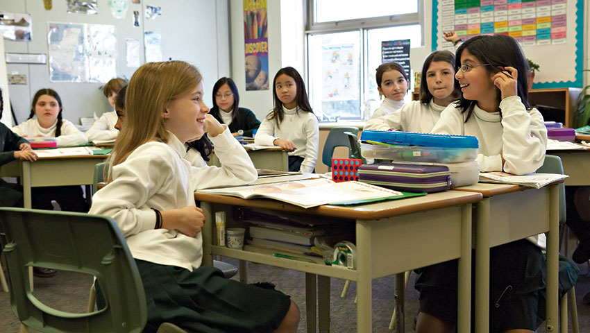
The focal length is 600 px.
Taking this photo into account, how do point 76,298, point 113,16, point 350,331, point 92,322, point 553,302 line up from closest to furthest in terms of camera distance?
point 92,322 → point 553,302 → point 350,331 → point 76,298 → point 113,16

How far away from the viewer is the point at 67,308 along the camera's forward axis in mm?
2732

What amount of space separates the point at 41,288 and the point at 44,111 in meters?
1.88

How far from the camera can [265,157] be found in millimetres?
3670

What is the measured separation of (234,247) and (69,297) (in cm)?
173

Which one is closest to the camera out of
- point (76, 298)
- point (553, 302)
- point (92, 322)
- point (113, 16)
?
point (92, 322)

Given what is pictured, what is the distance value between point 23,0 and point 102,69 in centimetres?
88

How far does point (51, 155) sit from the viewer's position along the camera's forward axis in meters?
3.16

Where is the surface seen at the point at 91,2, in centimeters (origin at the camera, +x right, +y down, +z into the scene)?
(-192, -155, 563)

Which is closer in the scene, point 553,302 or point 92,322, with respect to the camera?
point 92,322

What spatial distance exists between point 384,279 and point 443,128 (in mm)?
1358

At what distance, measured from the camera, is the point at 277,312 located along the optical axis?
1.36 m

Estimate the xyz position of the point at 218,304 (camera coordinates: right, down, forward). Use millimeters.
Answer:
(-169, 307, 1322)

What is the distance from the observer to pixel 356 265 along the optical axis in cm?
122

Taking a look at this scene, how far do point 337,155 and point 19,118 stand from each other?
9.46 ft

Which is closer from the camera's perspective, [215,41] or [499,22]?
[499,22]

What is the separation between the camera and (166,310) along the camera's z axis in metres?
1.28

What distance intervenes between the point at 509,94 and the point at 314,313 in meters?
0.94

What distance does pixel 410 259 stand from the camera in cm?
129

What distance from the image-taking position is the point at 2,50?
16.6ft

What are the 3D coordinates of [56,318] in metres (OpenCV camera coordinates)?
(-0.50, 0.32, 1.25)

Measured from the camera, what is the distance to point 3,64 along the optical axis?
5.08 m

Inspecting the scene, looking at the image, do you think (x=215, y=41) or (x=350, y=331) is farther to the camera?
(x=215, y=41)
